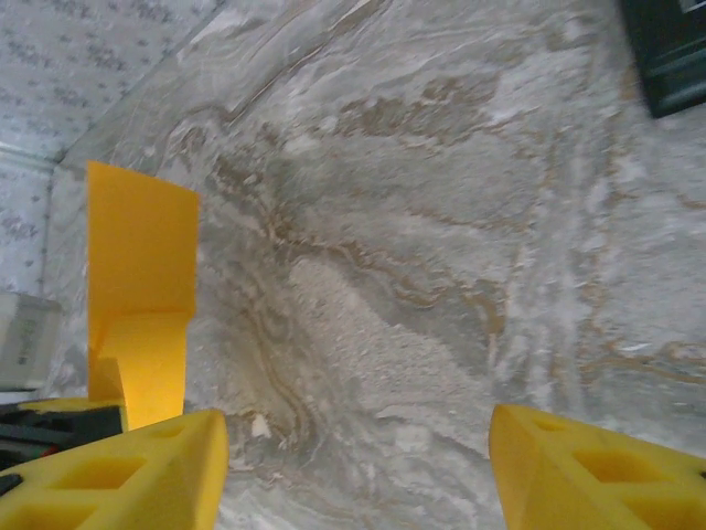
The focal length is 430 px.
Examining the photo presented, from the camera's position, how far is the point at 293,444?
0.992ft

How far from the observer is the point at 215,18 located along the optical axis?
453 mm

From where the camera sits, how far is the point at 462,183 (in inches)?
9.77

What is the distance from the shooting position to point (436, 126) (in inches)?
10.40

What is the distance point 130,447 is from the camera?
7.3 cm

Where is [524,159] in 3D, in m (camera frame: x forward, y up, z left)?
(0.227, 0.056, -0.090)

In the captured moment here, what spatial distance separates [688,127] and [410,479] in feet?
0.726

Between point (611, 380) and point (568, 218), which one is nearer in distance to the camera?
point (611, 380)

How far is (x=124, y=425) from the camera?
0.807ft

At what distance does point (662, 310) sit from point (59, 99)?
746 mm

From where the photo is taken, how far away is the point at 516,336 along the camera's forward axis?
218 mm

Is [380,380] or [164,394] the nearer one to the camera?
[380,380]

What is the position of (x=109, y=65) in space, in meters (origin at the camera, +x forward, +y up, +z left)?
(0.553, 0.259, 0.317)

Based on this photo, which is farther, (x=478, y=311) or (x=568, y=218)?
(x=478, y=311)

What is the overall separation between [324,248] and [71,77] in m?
0.501

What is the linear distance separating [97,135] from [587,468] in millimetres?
725

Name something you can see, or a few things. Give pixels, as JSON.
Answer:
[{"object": "paper", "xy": [141, 277]}]

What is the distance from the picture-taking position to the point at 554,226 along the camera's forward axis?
0.213 m
